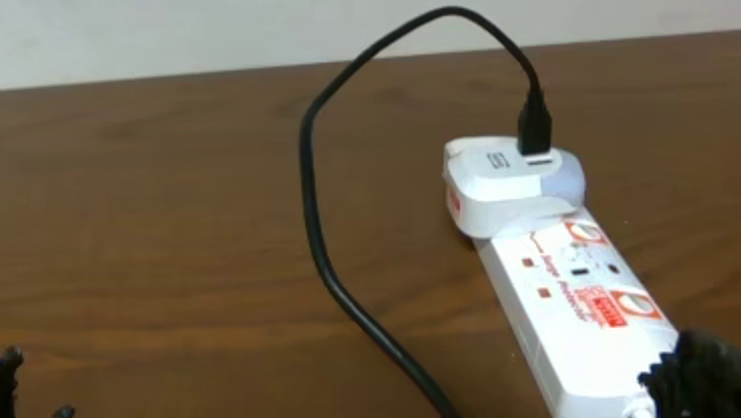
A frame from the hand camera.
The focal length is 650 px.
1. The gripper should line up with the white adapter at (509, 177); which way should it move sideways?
right
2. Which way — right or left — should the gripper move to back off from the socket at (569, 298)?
left
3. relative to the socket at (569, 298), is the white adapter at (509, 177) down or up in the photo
up
